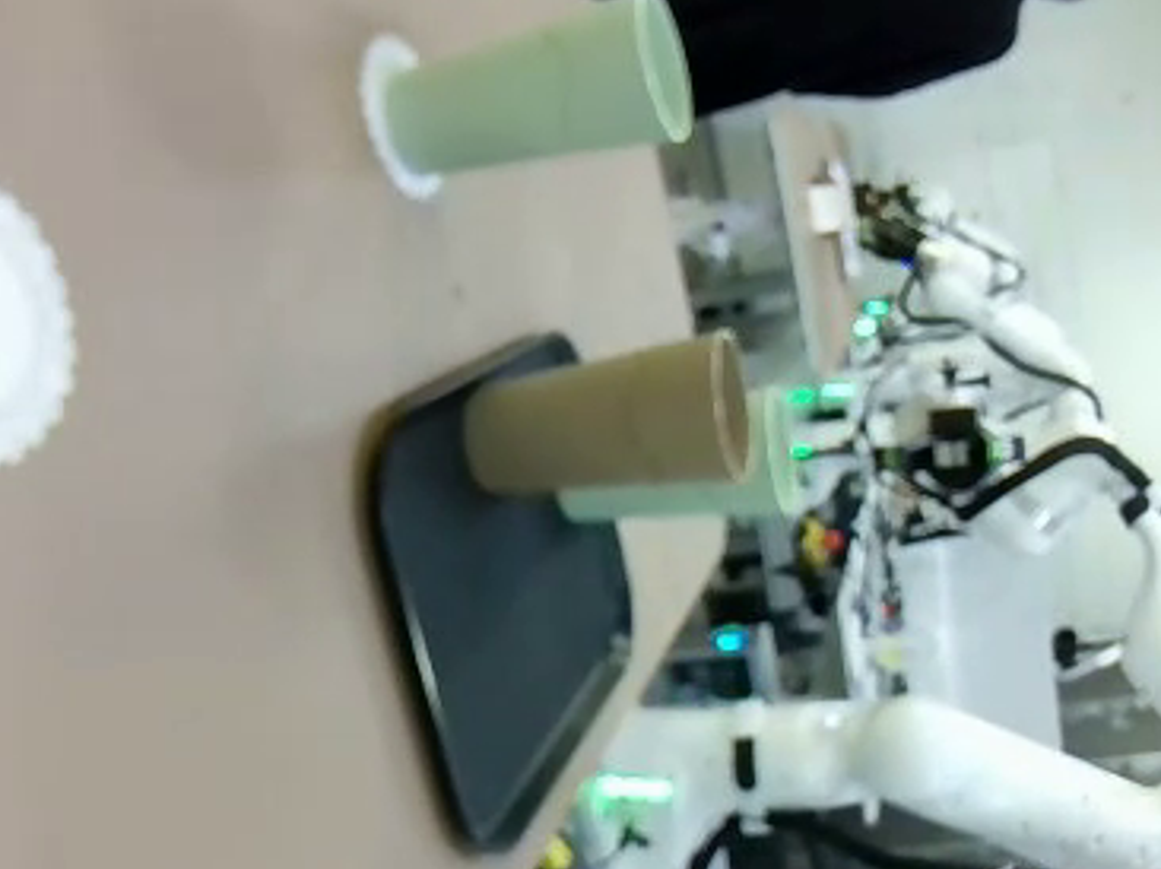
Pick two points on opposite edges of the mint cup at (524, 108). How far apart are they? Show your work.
Physical size ≈ 17.4 cm
Edges: (396, 152), (682, 56)
Size in the image = √((682 - 396)² + (152 - 56)²) = 302 px
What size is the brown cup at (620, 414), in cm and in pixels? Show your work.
Physical size ≈ 16.6 cm
Edges: (468, 424), (747, 406)
Size in the image = √((747 - 468)² + (424 - 406)²) = 280 px
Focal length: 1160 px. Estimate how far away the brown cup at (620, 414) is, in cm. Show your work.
Depth = focal length × physical size / size in the image = 1160 × 16.6 / 280 = 68.8 cm
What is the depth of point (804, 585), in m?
2.704
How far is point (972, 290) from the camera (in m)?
2.493
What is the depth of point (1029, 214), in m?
5.084
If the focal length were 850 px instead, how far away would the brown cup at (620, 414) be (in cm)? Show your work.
Depth = focal length × physical size / size in the image = 850 × 16.6 / 280 = 50.4 cm
